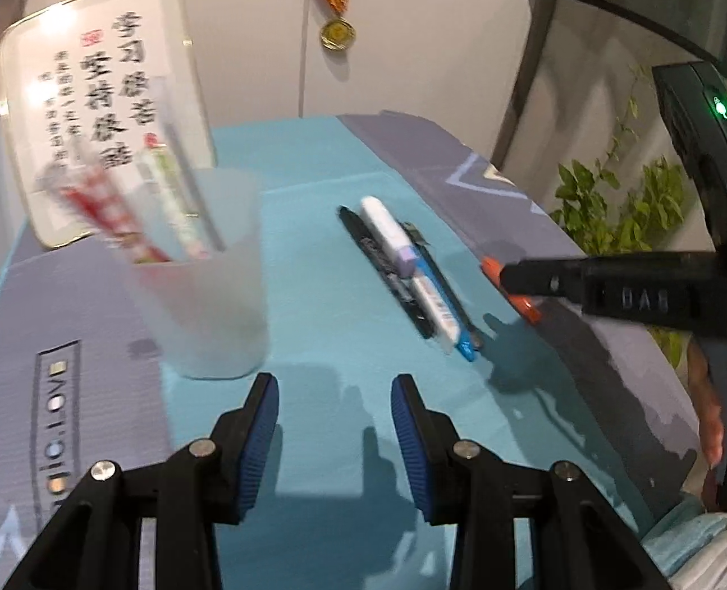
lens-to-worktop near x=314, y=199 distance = 0.305 metres
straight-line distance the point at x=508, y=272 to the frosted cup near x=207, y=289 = 0.154 metres
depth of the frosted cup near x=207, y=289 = 0.125 metres
